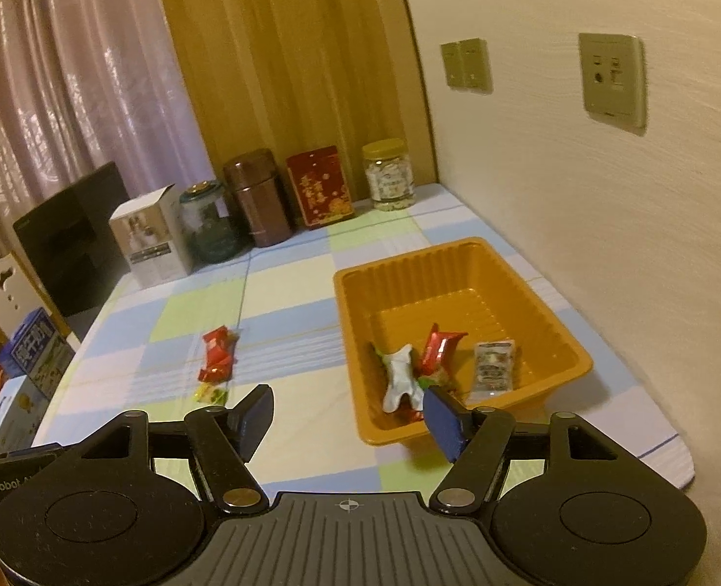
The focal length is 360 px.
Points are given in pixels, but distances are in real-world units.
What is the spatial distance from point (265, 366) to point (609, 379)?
42.1cm

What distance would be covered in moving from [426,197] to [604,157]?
0.520 m

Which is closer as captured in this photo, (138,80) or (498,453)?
(498,453)

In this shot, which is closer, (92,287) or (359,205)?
(359,205)

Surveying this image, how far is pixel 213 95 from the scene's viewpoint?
0.660 metres

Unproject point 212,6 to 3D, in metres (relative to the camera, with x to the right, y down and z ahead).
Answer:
(-0.303, -0.609, 0.544)

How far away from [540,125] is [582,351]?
0.285 metres

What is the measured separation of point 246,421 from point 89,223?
3.363ft

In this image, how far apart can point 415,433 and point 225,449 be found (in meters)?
0.221

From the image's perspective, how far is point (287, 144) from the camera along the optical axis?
29.72 inches

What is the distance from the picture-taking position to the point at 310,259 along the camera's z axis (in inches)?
26.73

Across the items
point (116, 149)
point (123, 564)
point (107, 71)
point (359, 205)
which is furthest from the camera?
point (116, 149)

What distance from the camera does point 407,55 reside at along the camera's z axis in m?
0.683

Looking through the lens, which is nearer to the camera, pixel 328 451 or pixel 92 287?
pixel 328 451

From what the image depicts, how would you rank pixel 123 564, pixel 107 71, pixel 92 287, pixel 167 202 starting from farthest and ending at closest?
pixel 107 71 → pixel 92 287 → pixel 167 202 → pixel 123 564

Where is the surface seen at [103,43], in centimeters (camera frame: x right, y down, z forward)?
(-114.4, -115.4, 104.8)

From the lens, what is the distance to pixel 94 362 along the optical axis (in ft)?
1.775

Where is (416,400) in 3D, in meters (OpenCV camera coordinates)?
(0.054, 0.102, 0.335)

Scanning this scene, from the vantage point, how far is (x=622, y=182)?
11.04 inches

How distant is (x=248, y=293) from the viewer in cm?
62.9

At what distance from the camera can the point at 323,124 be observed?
0.744 meters

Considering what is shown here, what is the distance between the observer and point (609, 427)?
0.279 m

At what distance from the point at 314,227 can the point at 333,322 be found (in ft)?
1.086
